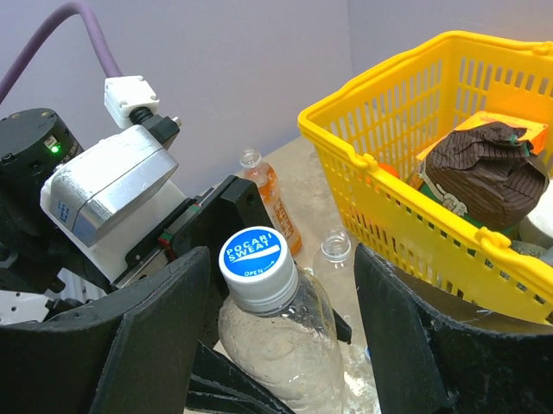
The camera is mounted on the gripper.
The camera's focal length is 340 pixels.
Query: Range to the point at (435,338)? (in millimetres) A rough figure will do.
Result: Roughly 68 mm.
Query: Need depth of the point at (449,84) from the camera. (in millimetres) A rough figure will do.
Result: Roughly 568 mm.
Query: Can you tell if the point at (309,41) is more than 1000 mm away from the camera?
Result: No.
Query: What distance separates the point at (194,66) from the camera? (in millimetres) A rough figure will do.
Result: Roughly 662 mm.
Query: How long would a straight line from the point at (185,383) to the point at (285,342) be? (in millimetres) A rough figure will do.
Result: Roughly 55 mm.
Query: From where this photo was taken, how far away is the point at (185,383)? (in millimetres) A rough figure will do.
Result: Roughly 114 mm.
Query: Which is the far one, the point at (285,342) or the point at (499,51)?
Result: The point at (499,51).
